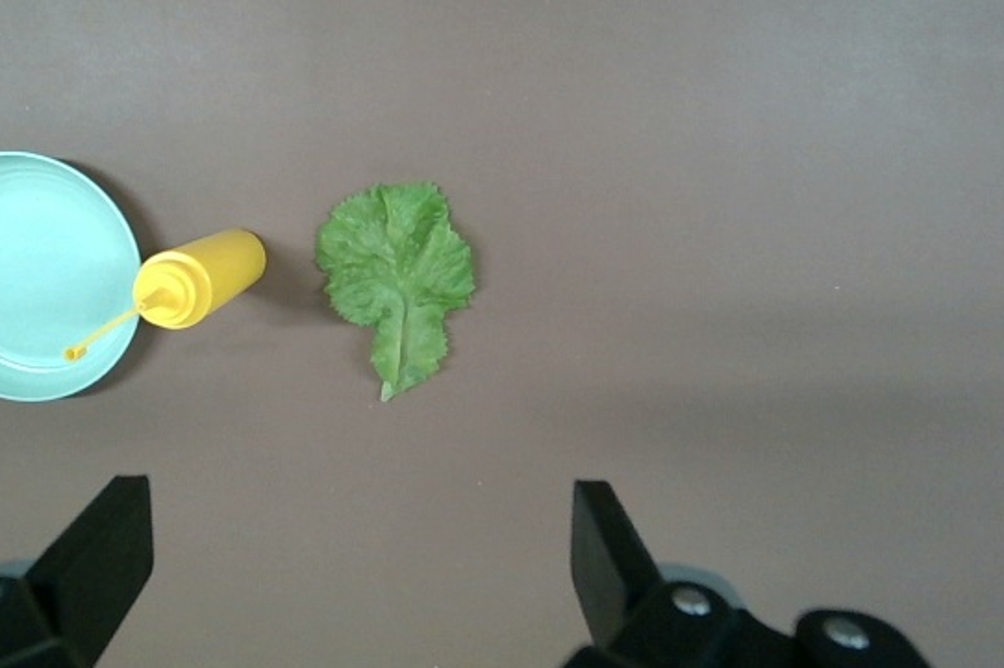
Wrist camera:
width of the leaf at (393, 256)?
11.1 centimetres
Tell which is farther away: the leaf at (393, 256) or the yellow bottle at (186, 280).
the leaf
